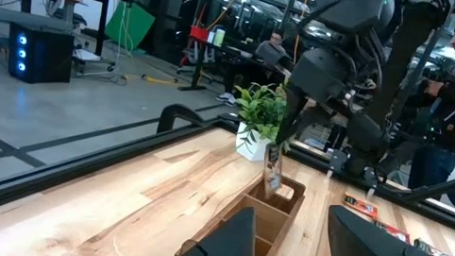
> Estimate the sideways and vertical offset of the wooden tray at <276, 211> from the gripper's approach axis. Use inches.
right: 0.1 inches and down: 5.2 inches
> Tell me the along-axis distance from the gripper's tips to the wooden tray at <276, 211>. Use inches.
10.2 inches
